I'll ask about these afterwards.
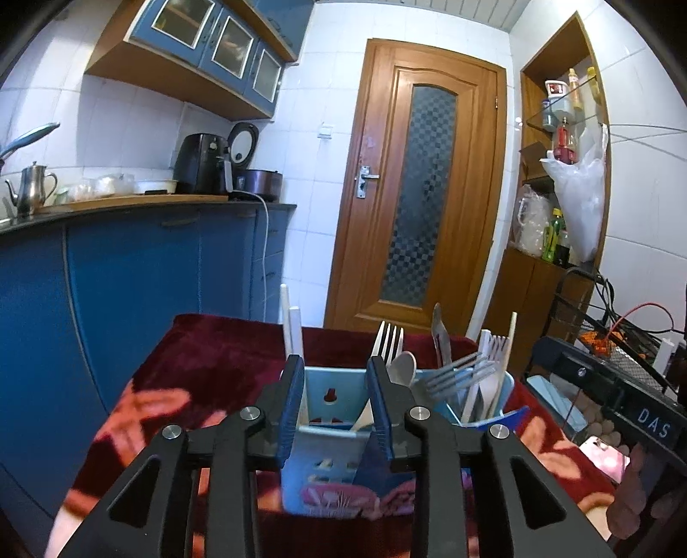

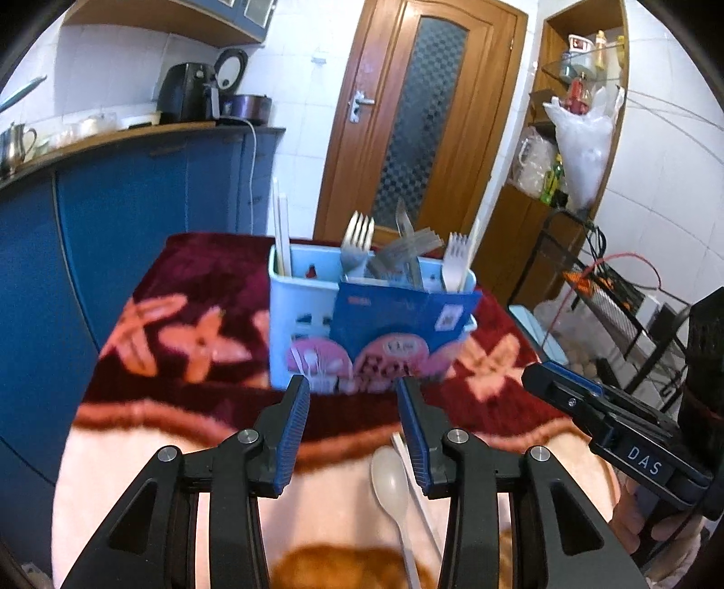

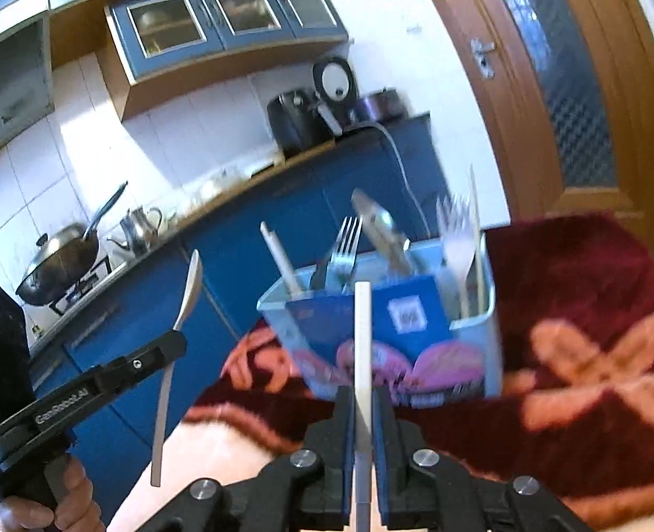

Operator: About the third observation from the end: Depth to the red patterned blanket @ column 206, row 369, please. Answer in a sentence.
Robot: The depth is 0.302 m.
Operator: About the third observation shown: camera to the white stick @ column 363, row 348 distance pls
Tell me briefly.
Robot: 0.122 m or so.
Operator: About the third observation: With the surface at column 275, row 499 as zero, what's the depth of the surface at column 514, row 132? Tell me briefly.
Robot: By about 1.080 m.
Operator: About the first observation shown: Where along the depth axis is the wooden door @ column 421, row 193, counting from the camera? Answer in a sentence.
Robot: It's about 1.292 m away.
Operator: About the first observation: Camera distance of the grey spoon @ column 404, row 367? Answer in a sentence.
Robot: I'd estimate 0.163 m.
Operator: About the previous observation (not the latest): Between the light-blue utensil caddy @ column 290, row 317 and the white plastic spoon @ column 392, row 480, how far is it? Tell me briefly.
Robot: Approximately 0.145 m.
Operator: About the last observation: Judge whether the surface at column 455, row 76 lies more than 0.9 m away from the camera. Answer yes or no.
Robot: Yes.
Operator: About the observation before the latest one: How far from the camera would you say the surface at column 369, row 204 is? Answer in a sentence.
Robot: The depth is 1.434 m.
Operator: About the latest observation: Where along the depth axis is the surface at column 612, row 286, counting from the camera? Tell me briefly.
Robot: 0.234 m, roughly.
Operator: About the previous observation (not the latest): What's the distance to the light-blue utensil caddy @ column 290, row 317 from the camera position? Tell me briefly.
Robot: Roughly 0.199 m.
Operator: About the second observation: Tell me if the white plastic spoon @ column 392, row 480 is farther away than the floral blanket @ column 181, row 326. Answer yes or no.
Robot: No.
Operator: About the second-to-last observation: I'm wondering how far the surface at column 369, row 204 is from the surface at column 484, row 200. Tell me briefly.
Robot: Around 0.645 m.
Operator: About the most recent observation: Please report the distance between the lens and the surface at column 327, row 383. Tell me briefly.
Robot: Somewhere near 0.281 m.
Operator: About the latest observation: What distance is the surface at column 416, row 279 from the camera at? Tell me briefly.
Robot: Roughly 0.190 m.
